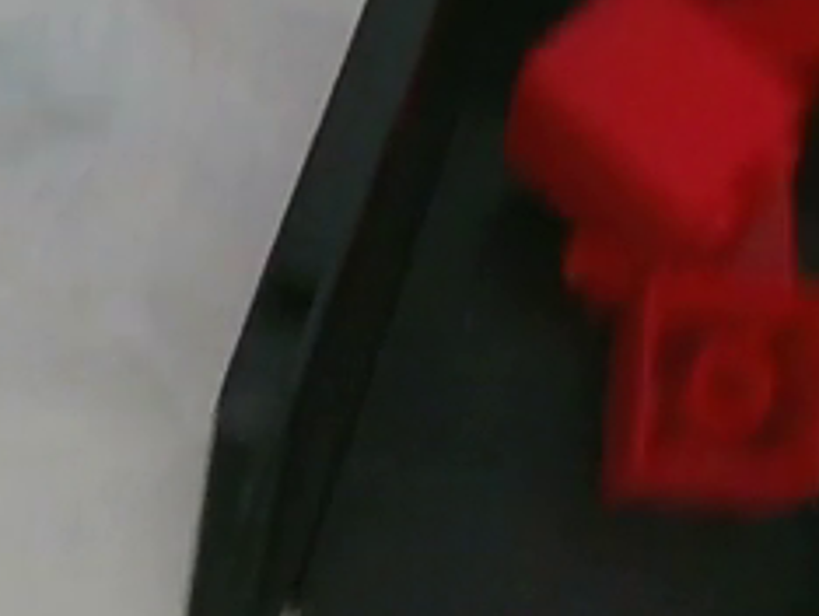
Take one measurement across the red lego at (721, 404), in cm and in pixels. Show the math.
True size: about 3.8 cm
Edges: (713, 506), (732, 275)
Size in pixels = sqrt((732 - 713)^2 + (506 - 275)^2) = 232 px
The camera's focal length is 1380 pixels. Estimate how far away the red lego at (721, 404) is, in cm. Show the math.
Distance = focal length * true size / size in pixels = 1380 * 3.8 / 232 = 22.6 cm
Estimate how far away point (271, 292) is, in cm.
18.0
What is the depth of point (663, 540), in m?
0.259
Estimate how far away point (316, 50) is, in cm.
27.3
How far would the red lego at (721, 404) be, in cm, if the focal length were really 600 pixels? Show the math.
Distance = focal length * true size / size in pixels = 600 * 3.8 / 232 = 9.8 cm
